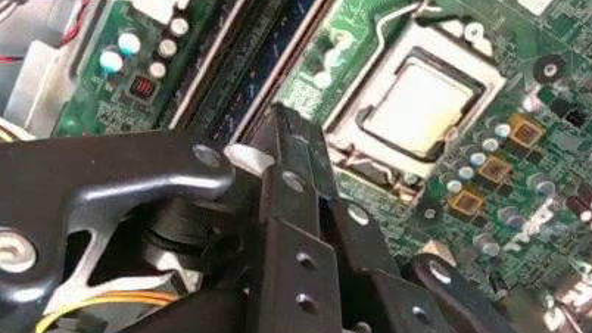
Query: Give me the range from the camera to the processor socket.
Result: 22.4 cm
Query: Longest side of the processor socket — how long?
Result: 6.6 cm
